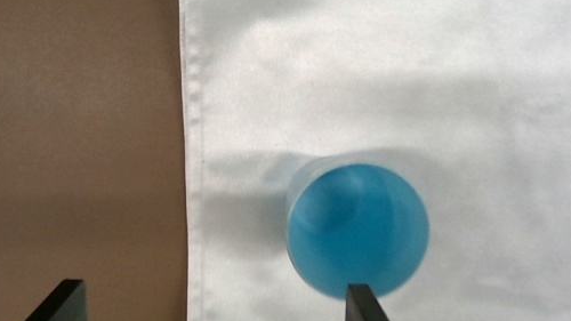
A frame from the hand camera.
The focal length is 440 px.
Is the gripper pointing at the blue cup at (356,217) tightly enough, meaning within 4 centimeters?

no

